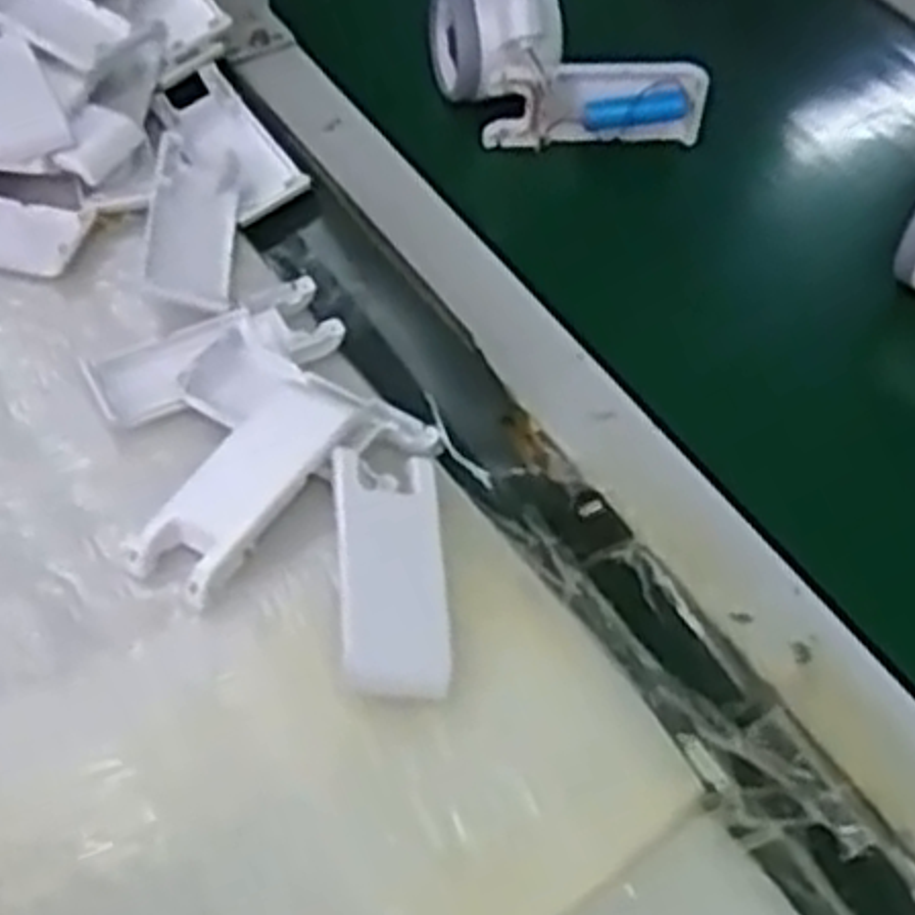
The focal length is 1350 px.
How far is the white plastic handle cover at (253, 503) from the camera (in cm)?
50.9
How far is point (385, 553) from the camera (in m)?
0.475
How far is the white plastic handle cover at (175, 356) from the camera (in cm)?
55.8
